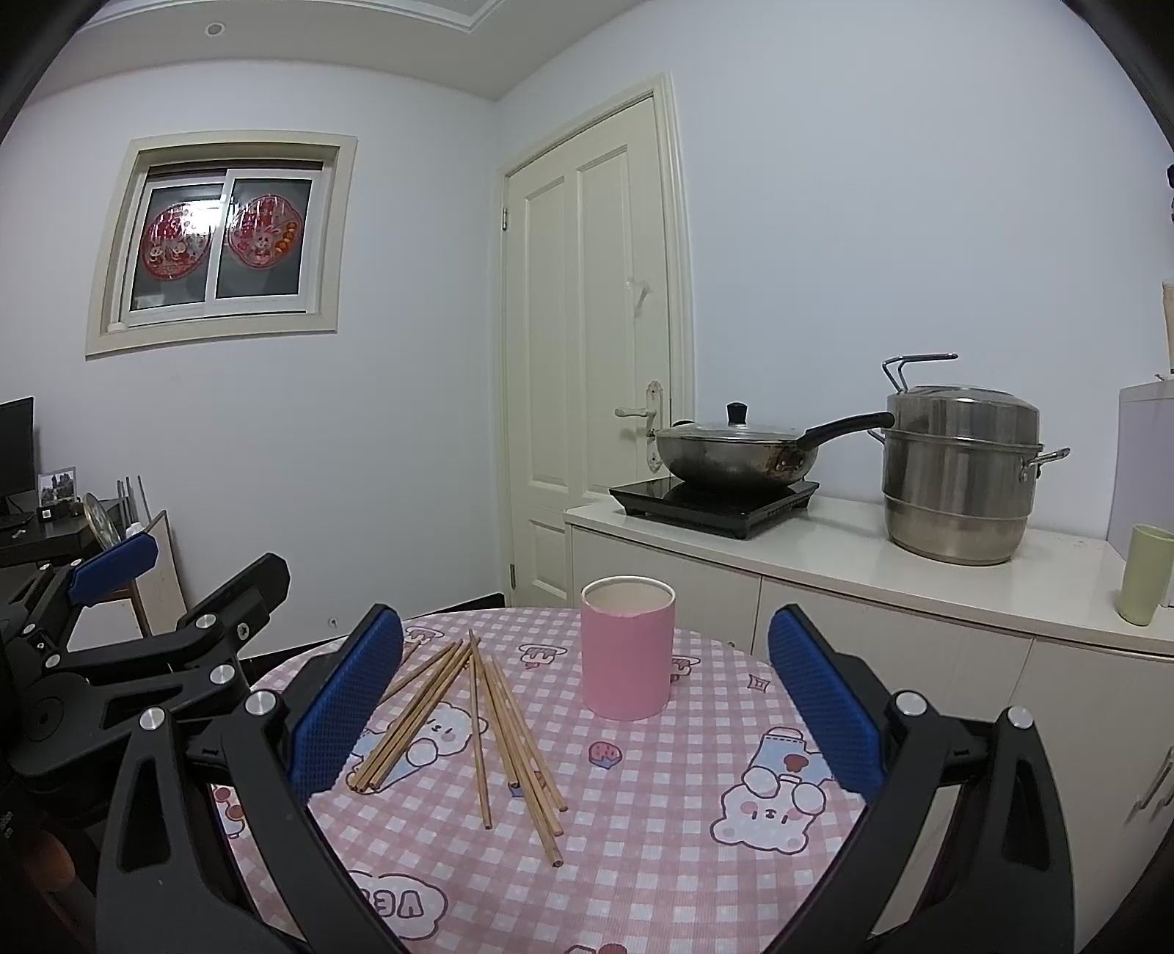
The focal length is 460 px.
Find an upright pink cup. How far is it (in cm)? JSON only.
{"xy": [628, 650], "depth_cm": 33.8}
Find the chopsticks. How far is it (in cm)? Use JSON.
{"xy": [477, 737], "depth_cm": 32.2}
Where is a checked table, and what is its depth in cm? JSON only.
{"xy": [661, 845], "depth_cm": 21.5}
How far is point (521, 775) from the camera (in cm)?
27.6
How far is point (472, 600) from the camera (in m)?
1.923
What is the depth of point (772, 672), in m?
0.402
